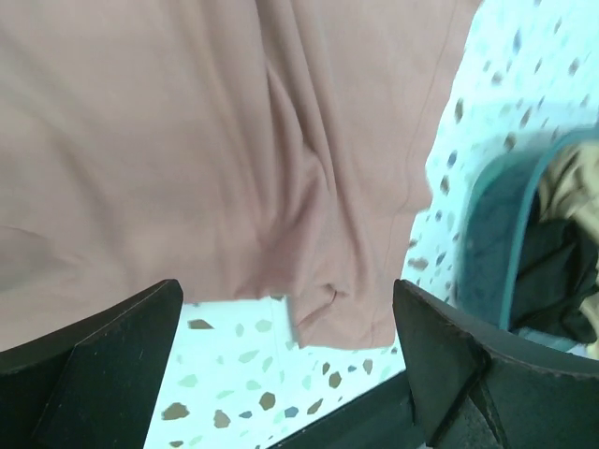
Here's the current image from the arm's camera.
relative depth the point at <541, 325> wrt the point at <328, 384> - 0.08 metres
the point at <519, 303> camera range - 0.40 metres
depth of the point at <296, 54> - 0.24 metres
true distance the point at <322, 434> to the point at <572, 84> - 0.49 metres
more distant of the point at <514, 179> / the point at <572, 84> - The point at <572, 84>
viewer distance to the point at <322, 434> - 0.35 metres
